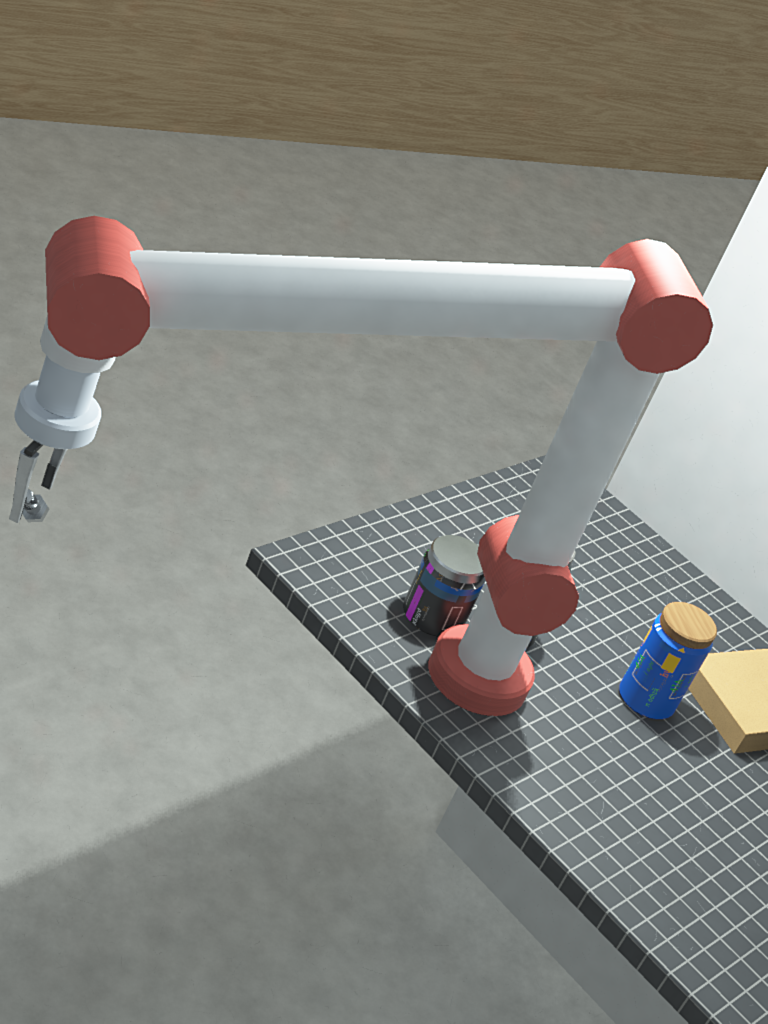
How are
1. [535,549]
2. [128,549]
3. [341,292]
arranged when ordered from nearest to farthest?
1. [341,292]
2. [535,549]
3. [128,549]

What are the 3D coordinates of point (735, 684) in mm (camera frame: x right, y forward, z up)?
(420, 2019, -206)

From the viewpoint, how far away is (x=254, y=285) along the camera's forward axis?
4.959 ft

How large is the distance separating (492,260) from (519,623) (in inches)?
126.86

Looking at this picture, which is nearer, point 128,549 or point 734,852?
point 734,852

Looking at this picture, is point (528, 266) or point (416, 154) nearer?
point (528, 266)

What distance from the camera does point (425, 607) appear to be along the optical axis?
6.370 ft

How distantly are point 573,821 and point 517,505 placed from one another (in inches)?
21.65

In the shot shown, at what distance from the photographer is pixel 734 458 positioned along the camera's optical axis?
7.935 ft

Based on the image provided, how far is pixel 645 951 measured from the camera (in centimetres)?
168.8

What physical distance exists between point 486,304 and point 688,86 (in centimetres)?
435.3

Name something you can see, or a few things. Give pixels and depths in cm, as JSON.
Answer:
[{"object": "jar", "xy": [668, 660], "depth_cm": 191.6}]

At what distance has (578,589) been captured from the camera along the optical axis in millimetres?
2128

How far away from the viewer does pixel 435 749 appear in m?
1.839

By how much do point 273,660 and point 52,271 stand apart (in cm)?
186.5

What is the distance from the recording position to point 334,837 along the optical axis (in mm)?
2974

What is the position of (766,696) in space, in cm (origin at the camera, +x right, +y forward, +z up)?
(45.7, 202.0, -22.0)

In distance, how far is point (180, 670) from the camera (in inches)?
125.16
